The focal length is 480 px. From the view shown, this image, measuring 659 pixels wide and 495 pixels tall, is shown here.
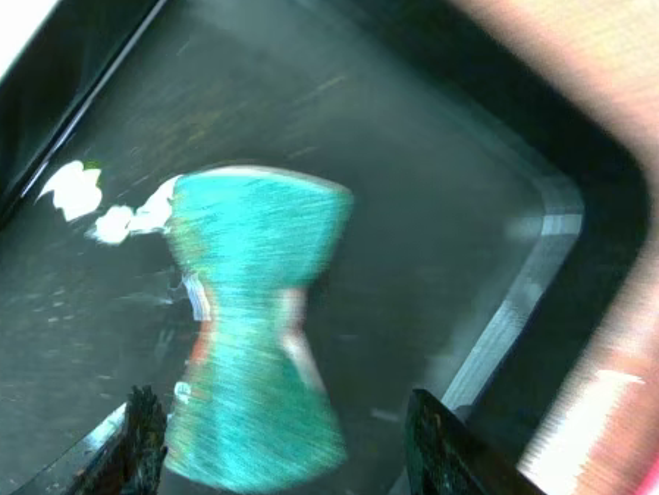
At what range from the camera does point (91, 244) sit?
0.484 ft

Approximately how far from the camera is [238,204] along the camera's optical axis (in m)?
0.134

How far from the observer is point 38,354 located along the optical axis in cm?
14.4

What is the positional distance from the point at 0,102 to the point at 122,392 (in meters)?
0.095

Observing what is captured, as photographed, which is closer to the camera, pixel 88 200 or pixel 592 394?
pixel 88 200

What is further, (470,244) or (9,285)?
(470,244)

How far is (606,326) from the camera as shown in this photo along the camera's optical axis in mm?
161

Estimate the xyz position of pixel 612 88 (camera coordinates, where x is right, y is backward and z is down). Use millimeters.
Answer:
(112, -199, -63)

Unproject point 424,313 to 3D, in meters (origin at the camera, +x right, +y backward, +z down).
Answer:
(0.034, -0.177, 0.024)

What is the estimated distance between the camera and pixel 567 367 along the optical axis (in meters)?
0.160

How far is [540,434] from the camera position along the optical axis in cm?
15.5

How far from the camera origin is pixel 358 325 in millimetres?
171

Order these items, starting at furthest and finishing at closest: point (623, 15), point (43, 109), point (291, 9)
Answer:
1. point (623, 15)
2. point (291, 9)
3. point (43, 109)

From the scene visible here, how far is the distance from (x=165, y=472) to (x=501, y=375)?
0.123 metres

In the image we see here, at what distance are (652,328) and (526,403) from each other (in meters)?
0.082

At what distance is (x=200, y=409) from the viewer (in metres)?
0.135

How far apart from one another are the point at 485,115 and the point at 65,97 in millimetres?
143

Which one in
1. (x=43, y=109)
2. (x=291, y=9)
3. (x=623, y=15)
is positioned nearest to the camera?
(x=43, y=109)

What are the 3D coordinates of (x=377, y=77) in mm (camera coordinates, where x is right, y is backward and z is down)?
(17, -170, -60)

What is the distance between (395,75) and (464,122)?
0.031 m

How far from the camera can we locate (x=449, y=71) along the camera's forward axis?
0.558ft

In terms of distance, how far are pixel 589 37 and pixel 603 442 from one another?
162 millimetres

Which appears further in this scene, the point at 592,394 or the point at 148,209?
the point at 592,394
